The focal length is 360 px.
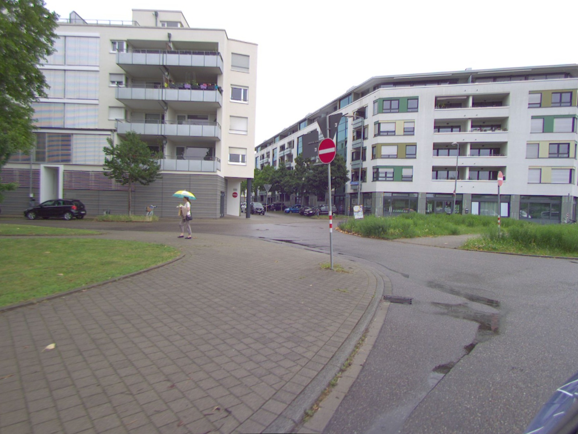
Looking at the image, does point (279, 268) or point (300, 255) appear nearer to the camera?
point (279, 268)

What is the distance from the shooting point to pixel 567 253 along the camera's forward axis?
43.2 feet

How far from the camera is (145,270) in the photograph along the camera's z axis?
689 cm

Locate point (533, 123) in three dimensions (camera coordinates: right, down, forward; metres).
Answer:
(28.00, -10.34, 41.72)

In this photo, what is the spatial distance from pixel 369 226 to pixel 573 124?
37.2 m

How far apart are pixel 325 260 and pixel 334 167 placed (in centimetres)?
3544

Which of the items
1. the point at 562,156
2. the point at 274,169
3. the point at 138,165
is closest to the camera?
the point at 138,165

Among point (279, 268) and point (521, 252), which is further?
point (521, 252)

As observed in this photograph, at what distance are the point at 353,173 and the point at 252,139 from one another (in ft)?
76.1

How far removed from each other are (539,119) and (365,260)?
140 ft

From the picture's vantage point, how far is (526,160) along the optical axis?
41952mm

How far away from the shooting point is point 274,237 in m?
16.8

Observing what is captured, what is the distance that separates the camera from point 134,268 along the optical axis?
6885mm

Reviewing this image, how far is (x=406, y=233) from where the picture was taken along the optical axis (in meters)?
17.7

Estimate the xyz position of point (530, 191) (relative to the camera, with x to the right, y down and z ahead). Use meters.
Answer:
(27.75, -2.77, 41.96)

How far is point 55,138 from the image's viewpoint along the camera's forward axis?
2916 centimetres

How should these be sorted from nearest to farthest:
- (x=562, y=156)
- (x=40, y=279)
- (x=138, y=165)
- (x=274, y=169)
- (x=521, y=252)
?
1. (x=40, y=279)
2. (x=521, y=252)
3. (x=138, y=165)
4. (x=562, y=156)
5. (x=274, y=169)

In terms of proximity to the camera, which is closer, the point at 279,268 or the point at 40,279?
the point at 40,279

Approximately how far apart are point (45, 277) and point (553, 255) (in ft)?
48.3

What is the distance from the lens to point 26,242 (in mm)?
9953

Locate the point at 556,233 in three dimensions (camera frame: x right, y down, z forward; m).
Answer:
(10.09, 0.60, 13.81)

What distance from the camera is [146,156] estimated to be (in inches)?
1059

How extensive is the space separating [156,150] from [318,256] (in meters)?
26.2
